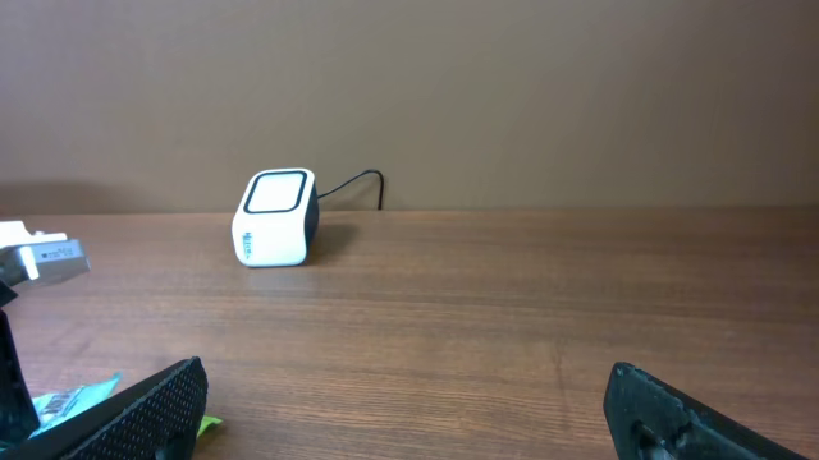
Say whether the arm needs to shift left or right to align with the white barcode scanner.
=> left
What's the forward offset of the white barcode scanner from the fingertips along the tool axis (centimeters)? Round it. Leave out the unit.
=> 39
